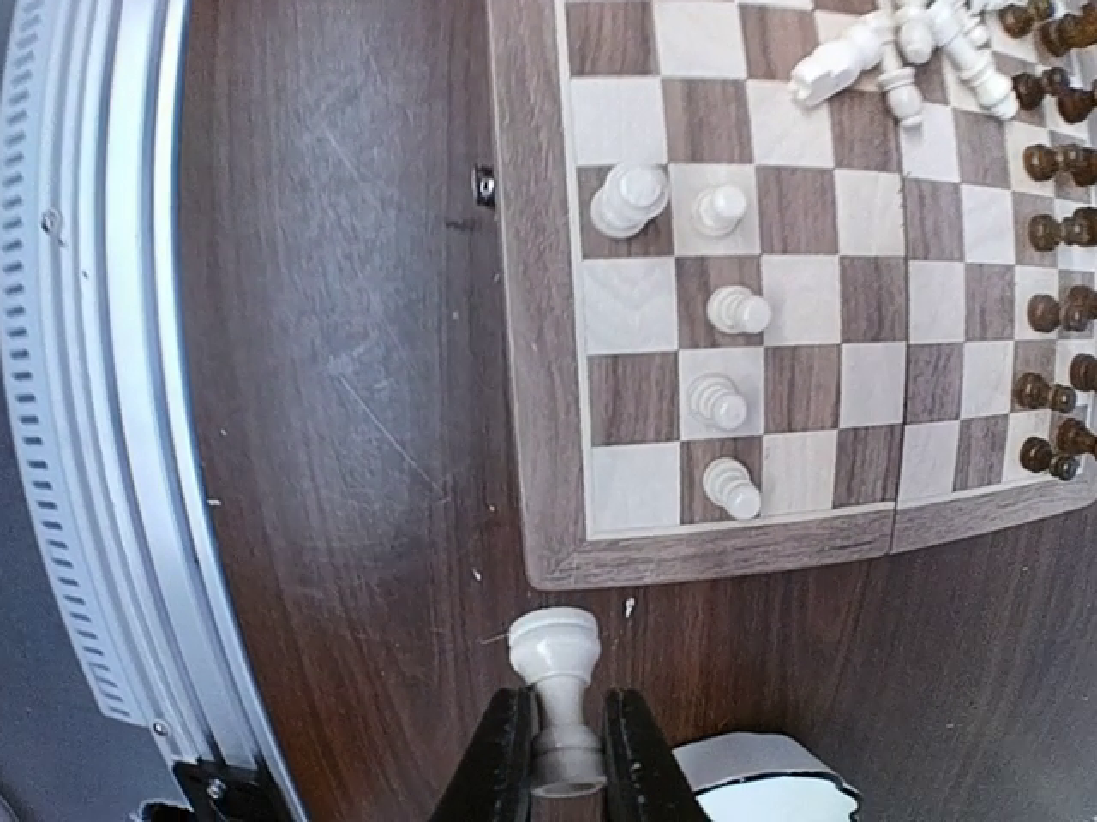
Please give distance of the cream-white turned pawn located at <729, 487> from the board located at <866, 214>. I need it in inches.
~4.2 inches.

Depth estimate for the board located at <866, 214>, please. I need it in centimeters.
~17.6 centimeters.

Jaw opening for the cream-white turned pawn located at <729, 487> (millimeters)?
~14 millimeters.

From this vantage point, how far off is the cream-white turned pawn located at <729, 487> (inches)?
~7.2 inches.

